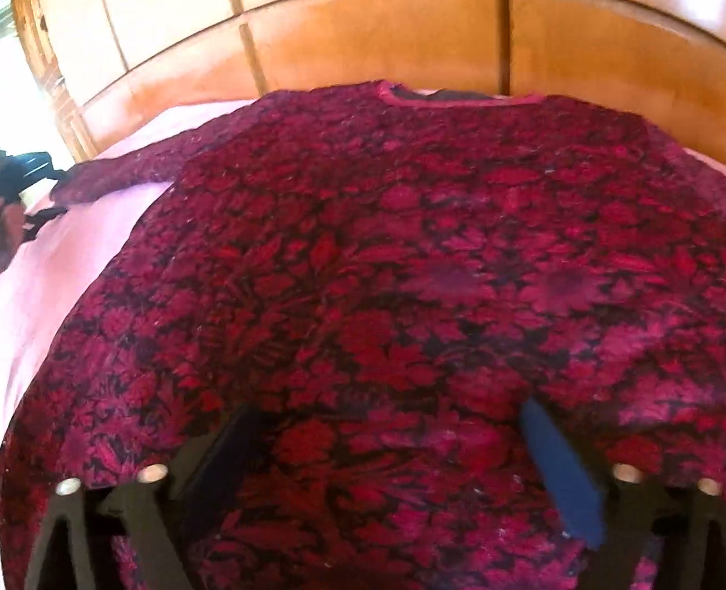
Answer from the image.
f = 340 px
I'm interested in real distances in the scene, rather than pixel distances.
A straight line from point (151, 73) to point (627, 328) would be 76.9 cm long.
Checking point (312, 134) against point (627, 328), the one with less depth is point (627, 328).
Seen from the camera, point (405, 148) lies at a depth of 18.6 cm.
